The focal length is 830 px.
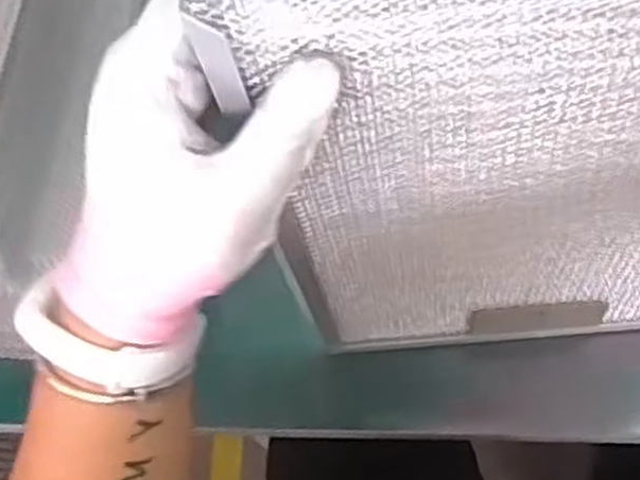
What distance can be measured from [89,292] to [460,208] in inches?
6.54

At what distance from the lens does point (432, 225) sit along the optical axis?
0.41m

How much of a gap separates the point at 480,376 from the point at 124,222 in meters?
0.35

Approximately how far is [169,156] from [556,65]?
0.442 ft

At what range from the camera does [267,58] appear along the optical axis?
0.28 meters

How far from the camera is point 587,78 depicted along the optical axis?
0.959ft

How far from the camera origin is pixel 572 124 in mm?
322

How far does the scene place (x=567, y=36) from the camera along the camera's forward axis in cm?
27.8

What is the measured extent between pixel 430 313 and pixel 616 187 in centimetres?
17.2

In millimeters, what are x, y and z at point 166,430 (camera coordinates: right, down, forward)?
(-65, 82, 360)

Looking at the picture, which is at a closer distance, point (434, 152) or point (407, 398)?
point (434, 152)

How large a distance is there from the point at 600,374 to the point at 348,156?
31.2 cm

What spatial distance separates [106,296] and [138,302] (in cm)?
1.2

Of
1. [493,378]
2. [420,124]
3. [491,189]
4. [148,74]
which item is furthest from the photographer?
[493,378]

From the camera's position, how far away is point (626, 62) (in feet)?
0.94

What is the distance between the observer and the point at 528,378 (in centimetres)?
57.9

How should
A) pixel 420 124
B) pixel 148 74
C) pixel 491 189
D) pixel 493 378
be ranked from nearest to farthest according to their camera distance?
pixel 148 74 → pixel 420 124 → pixel 491 189 → pixel 493 378

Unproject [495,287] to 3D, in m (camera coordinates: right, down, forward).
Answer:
(0.103, 0.027, 0.480)

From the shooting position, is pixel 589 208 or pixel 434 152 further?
pixel 589 208

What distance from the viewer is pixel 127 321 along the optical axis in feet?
1.04

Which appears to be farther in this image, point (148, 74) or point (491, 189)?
point (491, 189)

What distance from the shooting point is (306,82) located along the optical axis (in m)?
0.28

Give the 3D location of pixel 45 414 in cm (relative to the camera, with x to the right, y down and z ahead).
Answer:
(-11.2, 7.3, 35.5)
